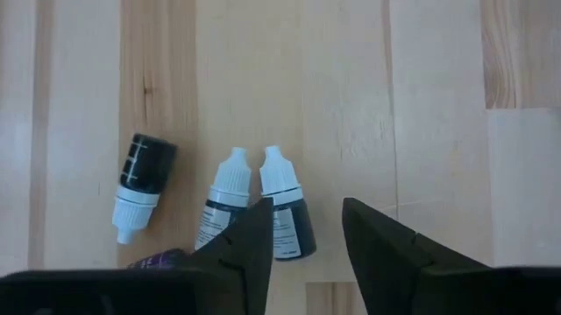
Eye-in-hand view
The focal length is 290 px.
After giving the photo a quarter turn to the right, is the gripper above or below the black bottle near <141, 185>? Below
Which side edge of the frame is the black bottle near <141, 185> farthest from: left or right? Right
